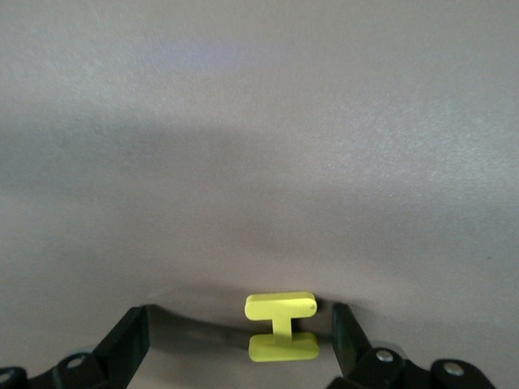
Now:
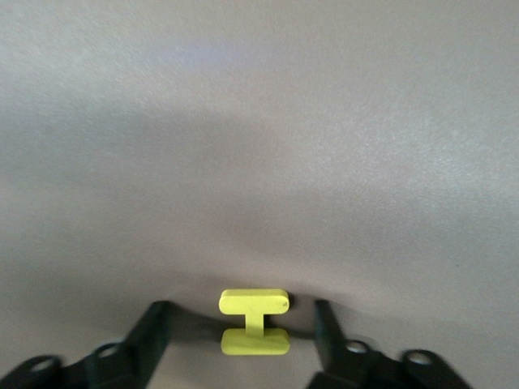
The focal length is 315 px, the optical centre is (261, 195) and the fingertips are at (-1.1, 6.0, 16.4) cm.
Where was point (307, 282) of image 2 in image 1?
[334, 283]
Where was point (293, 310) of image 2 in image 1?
[320, 313]
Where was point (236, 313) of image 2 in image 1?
[263, 318]
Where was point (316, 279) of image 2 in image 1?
[342, 279]
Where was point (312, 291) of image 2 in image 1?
[339, 292]
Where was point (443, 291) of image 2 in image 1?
[475, 285]
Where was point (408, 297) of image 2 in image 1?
[438, 292]
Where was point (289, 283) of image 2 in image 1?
[315, 285]
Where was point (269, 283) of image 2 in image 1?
[295, 286]
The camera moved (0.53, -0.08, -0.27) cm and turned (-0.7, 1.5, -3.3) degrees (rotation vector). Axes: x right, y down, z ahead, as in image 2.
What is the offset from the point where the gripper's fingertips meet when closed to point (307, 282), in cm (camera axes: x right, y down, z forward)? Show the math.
Same point in image 1: (334, 283)
Lens distortion: small
With the camera's turn undone = (334, 283) rotated by (0.7, -1.5, 3.3) degrees = (320, 282)
Disparity in x = 320 - 307 = 13 px
Pixels from centre = 320 - 261 = 59 px
Depth = (focal length · move right - pixels from centre · move ahead) / disparity = (315 · 0.53 - 59 · (-0.27)) / 13 = (166.95 - (-15.93)) / 13 = 182.88 / 13 = 14.1 cm
Right of the camera = (x - centre x) · depth / focal length = (307 - 261) · 14.1 / 315 = 2.1 cm
Down from the camera = (y - centre y) · depth / focal length = (282 - 195) · 14.1 / 315 = 3.9 cm
Offset = (right, down, depth) - fingertips = (2.1, 3.9, 14.1) - (-1.1, 6.0, 16.4) = (3.2, -2.1, -2.3) cm
Would closing now pinch that exact spot? no
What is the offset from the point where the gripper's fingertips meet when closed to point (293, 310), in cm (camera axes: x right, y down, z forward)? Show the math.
Same point in image 1: (320, 313)
Lens distortion: small
With the camera's turn undone = (320, 313) rotated by (0.7, -1.5, 3.3) degrees = (305, 311)
Disparity in x = 305 - 293 = 12 px
Pixels from centre = 305 - 261 = 44 px
Depth = (focal length · move right - pixels from centre · move ahead) / disparity = (315 · 0.53 - 44 · (-0.27)) / 12 = (166.95 - (-11.88)) / 12 = 178.83 / 12 = 14.9 cm
Right of the camera = (x - centre x) · depth / focal length = (293 - 261) · 14.9 / 315 = 1.5 cm
Down from the camera = (y - centre y) · depth / focal length = (310 - 195) · 14.9 / 315 = 5.4 cm
Offset = (right, down, depth) - fingertips = (1.5, 5.4, 14.9) - (-1.1, 6.0, 16.4) = (2.6, -0.6, -1.5) cm
Would closing now pinch that exact spot? maybe
